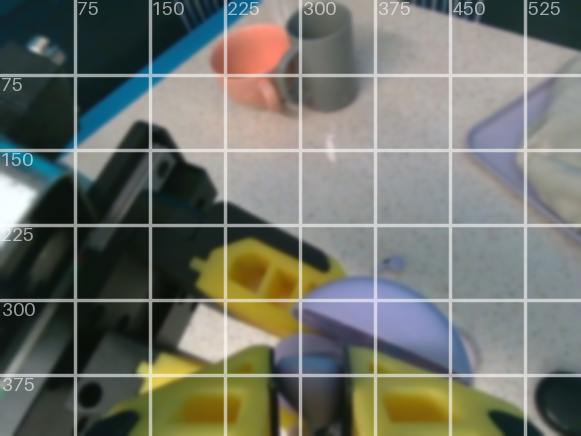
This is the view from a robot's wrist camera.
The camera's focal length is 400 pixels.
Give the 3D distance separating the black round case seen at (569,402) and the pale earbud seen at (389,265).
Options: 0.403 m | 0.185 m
0.185 m
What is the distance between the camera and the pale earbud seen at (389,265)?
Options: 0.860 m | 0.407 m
0.407 m
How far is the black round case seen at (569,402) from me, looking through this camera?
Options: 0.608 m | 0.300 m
0.300 m
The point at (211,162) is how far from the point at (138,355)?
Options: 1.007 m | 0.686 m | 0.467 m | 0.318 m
0.467 m
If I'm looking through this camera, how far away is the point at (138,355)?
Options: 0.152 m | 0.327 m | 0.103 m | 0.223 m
0.103 m
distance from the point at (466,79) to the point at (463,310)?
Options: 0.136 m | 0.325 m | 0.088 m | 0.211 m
0.325 m
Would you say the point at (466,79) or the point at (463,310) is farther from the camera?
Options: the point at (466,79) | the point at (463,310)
the point at (466,79)
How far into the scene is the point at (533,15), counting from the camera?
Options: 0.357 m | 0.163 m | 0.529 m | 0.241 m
0.529 m
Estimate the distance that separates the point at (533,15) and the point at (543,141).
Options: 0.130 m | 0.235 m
0.235 m
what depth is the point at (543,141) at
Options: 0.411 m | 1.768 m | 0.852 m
0.411 m
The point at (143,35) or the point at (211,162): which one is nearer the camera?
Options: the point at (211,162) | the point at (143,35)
the point at (211,162)
